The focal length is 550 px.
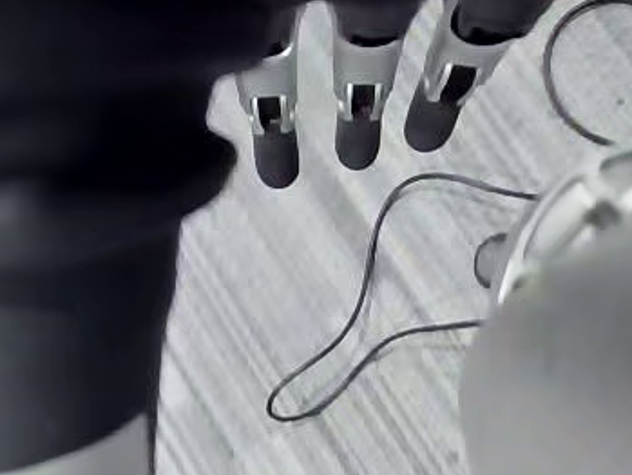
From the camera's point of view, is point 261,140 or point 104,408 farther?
point 261,140

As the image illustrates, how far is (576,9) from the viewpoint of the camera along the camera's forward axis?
0.614 metres

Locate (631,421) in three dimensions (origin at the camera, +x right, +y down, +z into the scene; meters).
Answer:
(0.075, 0.044, 0.131)

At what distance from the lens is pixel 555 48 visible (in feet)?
2.018

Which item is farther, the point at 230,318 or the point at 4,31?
the point at 230,318

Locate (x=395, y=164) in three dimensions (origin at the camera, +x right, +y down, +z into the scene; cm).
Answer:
(9.1, -8.4, 63.9)

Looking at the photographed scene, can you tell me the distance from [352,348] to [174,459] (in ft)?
0.873

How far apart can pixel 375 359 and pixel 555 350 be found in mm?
474

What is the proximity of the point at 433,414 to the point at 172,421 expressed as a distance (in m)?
0.319

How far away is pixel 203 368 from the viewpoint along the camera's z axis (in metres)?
0.665

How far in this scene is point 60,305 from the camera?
0.152 feet

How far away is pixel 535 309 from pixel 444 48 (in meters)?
0.096

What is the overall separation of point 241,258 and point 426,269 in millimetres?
221

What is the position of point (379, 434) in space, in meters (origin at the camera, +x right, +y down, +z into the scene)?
(0.073, 0.223, 0.612)

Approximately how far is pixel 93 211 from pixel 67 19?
0.014 meters

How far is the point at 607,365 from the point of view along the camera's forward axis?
0.144 metres

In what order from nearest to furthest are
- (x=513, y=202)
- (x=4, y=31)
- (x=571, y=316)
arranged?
1. (x=4, y=31)
2. (x=571, y=316)
3. (x=513, y=202)

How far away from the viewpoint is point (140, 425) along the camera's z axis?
59 mm

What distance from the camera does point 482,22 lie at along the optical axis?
0.351ft

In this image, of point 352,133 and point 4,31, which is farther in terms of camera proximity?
point 352,133

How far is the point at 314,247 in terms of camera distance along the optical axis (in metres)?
0.650

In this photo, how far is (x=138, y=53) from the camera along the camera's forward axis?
45mm

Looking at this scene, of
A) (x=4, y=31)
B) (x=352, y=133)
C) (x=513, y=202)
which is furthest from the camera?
(x=513, y=202)
